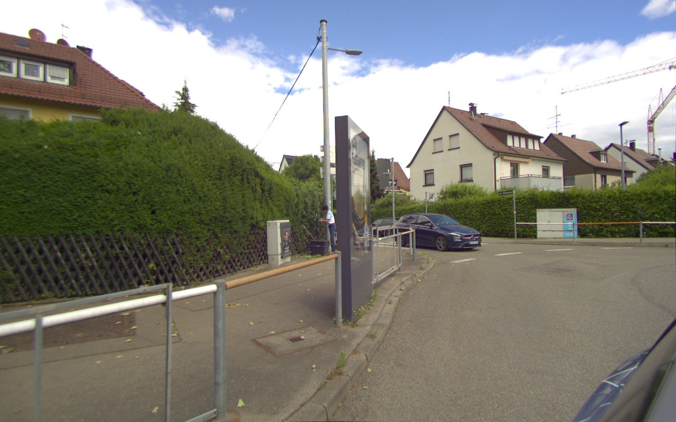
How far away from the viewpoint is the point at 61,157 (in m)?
5.15

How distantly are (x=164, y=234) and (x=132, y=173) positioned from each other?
41.8 inches

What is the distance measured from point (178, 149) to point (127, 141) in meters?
0.78

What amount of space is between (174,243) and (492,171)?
27103mm

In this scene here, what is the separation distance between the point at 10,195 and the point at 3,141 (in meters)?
0.76

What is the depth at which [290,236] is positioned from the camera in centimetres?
967

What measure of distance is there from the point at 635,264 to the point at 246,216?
10781mm

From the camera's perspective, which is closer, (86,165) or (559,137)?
(86,165)

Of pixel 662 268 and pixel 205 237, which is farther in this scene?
pixel 662 268

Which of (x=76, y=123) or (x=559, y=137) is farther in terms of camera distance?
(x=559, y=137)

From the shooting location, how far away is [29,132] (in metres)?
5.26

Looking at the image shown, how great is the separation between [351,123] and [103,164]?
3864mm

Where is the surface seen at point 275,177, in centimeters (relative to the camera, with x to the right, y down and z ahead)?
(-154, -75, 929)

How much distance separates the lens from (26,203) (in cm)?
494

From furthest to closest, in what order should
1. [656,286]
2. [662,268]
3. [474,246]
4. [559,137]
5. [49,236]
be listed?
[559,137]
[474,246]
[662,268]
[656,286]
[49,236]

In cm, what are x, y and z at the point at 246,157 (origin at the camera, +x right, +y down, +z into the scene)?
(-190, -106, 766)

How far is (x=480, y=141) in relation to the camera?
28.9 metres

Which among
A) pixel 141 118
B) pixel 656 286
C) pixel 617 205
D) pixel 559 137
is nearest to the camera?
pixel 141 118

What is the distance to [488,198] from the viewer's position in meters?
22.2

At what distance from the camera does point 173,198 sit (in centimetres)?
584

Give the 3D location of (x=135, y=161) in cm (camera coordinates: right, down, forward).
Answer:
(-316, -70, 559)

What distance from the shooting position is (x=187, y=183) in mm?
5994

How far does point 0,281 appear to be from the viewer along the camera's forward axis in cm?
481
